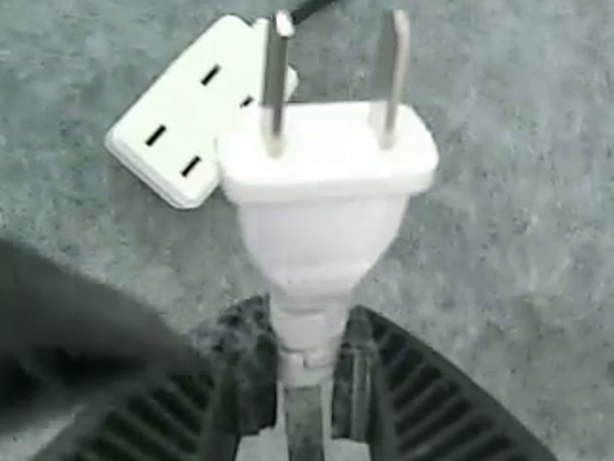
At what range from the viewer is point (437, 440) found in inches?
3.91

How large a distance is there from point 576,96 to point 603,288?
62 mm

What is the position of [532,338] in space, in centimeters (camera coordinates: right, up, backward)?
(7.1, -3.4, -26.7)

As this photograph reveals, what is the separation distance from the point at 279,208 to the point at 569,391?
0.201m

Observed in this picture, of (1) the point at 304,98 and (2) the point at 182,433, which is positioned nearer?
(2) the point at 182,433

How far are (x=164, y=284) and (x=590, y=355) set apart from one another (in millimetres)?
134

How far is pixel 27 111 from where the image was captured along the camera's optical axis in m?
0.241

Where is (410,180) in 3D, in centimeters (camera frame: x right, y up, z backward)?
(1.2, 0.6, -9.8)

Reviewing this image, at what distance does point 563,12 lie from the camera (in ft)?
0.866

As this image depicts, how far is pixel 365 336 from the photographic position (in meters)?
0.121

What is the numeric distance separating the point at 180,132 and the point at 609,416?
0.532 ft

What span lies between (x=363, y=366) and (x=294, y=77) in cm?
14.6

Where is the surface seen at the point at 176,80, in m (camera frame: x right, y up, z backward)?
(-0.034, 0.039, -0.226)

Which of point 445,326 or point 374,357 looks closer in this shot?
point 374,357

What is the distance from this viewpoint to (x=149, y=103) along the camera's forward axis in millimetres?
225

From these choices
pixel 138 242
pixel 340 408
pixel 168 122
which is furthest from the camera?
pixel 138 242

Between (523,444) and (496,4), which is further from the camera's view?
(496,4)

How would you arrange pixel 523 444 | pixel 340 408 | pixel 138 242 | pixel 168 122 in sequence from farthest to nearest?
pixel 138 242 > pixel 168 122 > pixel 340 408 > pixel 523 444

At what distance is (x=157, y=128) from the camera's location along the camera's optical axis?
0.738 feet

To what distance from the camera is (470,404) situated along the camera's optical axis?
4.13 inches

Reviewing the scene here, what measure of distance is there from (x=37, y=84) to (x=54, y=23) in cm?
1.8

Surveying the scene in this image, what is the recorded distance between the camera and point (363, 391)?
0.381ft

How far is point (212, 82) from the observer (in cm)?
22.8
